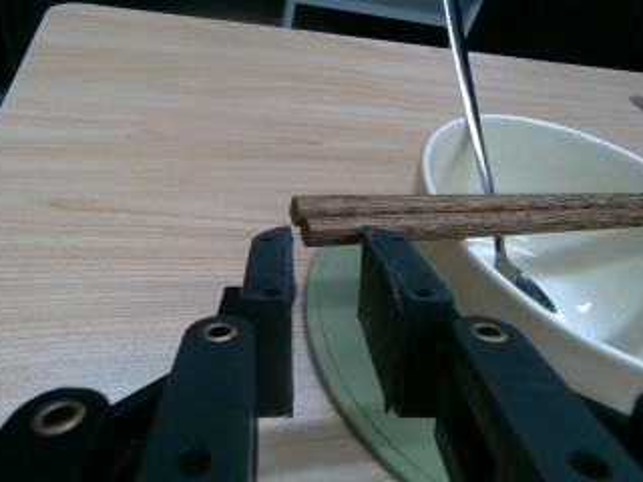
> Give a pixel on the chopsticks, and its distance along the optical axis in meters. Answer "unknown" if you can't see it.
x=511, y=213, 0.123 metres
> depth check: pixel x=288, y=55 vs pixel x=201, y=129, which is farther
Pixel x=288, y=55 is the farther one.
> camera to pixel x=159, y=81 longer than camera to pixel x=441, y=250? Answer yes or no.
Yes
